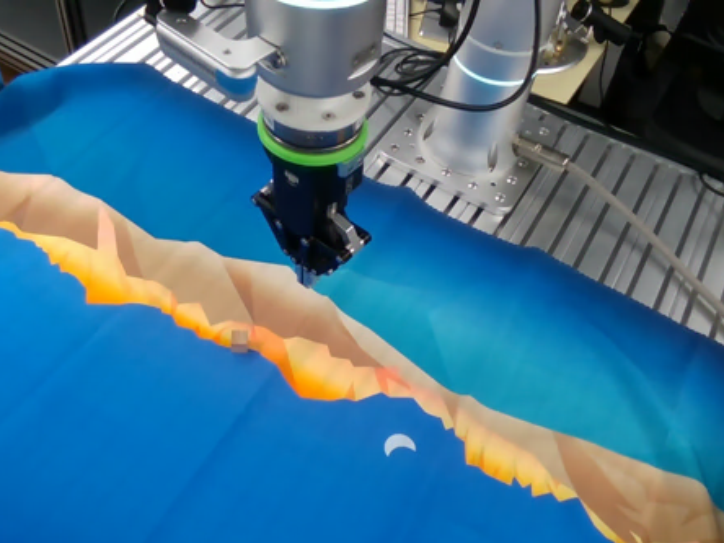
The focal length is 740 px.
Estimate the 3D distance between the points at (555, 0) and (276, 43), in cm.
56.5
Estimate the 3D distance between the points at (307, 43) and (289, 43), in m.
0.013
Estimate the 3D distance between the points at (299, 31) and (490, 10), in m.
0.543
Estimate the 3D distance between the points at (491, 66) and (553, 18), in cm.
9.7
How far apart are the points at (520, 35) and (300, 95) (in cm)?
53.6
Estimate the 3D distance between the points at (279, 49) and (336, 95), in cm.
5.1
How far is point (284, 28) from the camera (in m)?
0.482
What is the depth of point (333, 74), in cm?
50.8
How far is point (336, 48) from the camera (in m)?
0.492
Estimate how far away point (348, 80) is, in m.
0.518
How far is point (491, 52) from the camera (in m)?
0.983
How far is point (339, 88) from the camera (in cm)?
51.9
